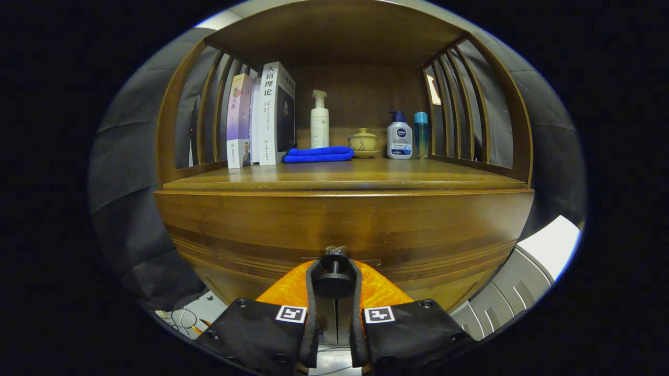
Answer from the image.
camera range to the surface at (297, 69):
0.386 metres
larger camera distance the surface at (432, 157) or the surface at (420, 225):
the surface at (432, 157)
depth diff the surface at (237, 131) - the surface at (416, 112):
-0.157 metres
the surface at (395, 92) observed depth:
0.404 metres
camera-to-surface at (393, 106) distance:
0.419 metres
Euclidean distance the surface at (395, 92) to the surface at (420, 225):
0.473 metres
